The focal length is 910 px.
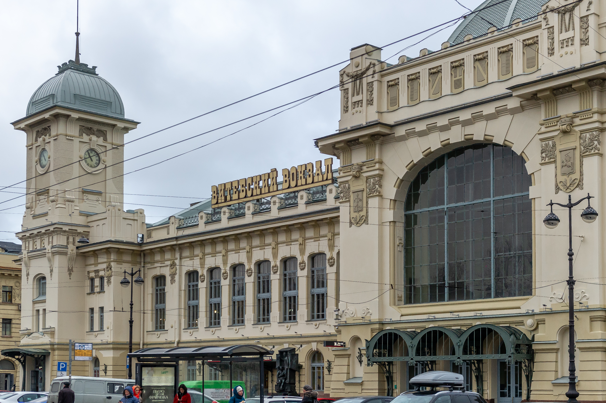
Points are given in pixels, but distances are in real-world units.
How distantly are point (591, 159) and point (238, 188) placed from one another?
28.2 meters

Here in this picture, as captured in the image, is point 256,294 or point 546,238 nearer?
point 546,238

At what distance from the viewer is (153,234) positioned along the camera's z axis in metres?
64.5

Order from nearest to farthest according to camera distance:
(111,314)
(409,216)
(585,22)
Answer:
(585,22), (409,216), (111,314)

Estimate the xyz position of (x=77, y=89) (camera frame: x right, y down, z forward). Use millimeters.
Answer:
(-17190, -8572, 69667)

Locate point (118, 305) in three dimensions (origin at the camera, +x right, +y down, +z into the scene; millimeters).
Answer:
(-12700, 7141, 62908)

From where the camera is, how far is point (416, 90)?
1633 inches

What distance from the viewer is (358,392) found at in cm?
4131

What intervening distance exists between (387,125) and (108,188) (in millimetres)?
34621

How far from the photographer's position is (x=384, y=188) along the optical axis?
138 feet

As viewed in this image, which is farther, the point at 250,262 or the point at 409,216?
the point at 250,262

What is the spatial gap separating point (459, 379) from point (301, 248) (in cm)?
2472

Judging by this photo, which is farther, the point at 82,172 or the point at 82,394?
the point at 82,172

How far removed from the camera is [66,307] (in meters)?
64.6

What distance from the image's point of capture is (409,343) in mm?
38595

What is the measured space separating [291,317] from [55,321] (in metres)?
20.0

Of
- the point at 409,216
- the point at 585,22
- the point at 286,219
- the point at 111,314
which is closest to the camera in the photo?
the point at 585,22

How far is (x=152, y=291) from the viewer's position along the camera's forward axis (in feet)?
207

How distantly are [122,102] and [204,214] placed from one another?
18022 mm

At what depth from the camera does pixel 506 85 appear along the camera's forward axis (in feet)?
124

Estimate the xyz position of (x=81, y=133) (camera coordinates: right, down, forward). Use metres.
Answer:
(-16.82, -5.20, 69.41)

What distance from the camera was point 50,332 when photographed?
64272 millimetres

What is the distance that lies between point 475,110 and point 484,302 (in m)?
8.09
